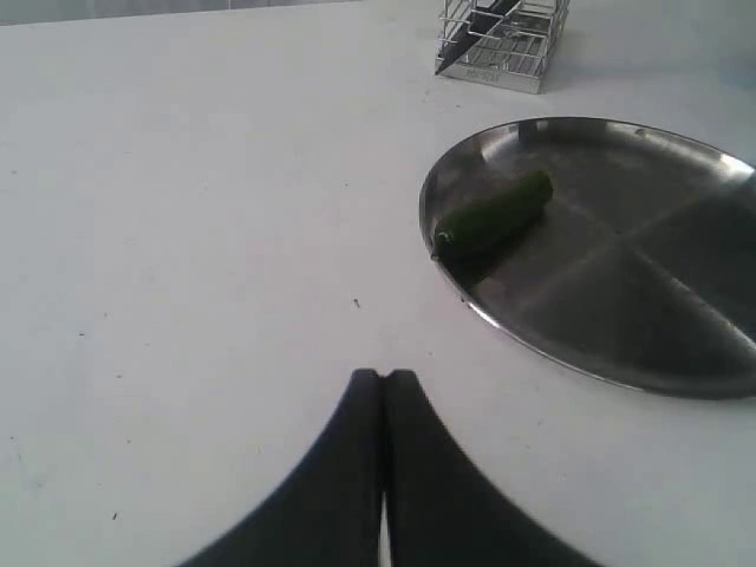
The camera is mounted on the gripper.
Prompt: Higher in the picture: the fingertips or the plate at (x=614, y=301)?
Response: the plate at (x=614, y=301)

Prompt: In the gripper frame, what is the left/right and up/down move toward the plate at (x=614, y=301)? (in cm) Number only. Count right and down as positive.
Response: [13.1, 6.6]

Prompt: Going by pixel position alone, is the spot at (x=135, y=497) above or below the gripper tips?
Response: below

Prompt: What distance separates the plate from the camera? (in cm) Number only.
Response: 32.6

